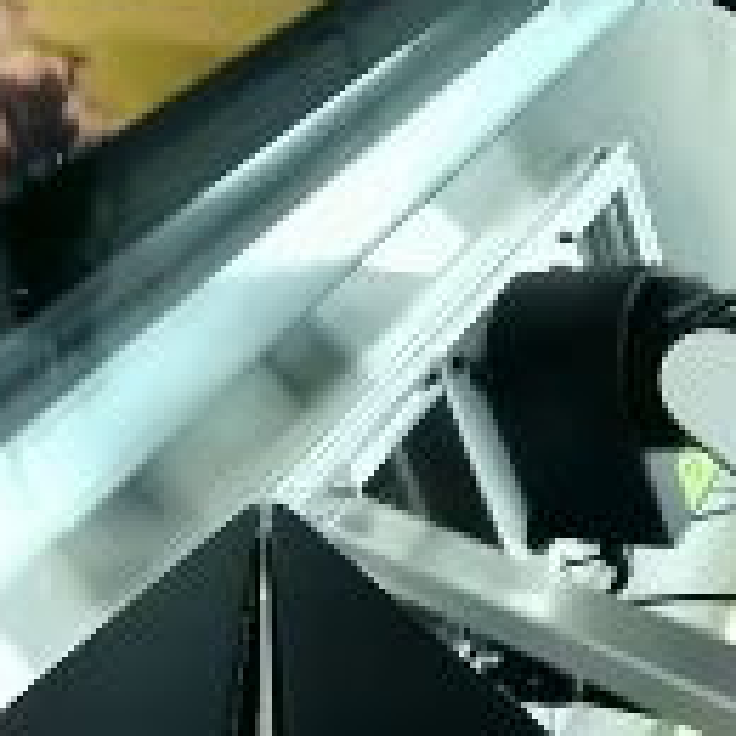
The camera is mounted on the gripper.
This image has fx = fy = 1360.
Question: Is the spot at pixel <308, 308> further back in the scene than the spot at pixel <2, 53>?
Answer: yes

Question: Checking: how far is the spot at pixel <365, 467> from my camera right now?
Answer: roughly 59cm

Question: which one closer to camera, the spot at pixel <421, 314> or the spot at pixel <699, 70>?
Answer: the spot at pixel <421, 314>

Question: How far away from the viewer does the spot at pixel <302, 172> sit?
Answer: roughly 60cm

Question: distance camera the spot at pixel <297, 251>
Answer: roughly 58cm

